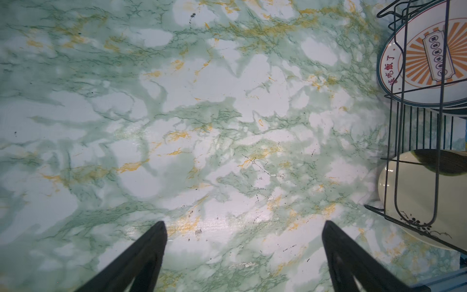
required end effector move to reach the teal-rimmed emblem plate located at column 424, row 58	right: 13.6 inches, up: 2.9 inches and forward: 10.7 inches
